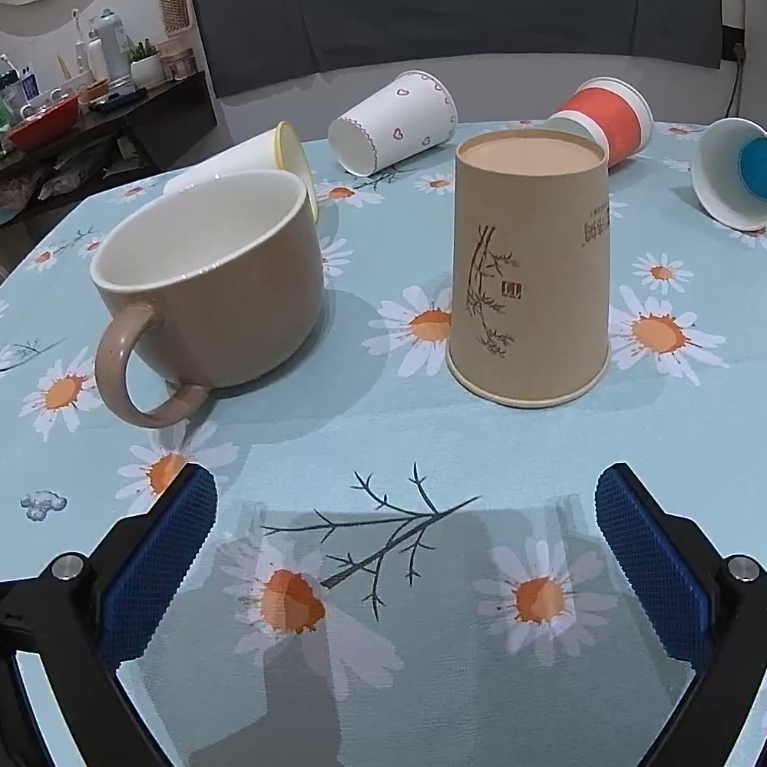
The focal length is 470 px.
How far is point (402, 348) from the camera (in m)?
0.208
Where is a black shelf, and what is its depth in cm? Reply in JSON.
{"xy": [83, 159], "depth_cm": 73.4}
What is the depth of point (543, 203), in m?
0.133
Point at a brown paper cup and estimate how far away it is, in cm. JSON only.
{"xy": [530, 266], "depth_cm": 14.5}
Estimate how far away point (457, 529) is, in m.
0.140
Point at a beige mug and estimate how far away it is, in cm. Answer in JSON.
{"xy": [209, 289], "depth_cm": 14.9}
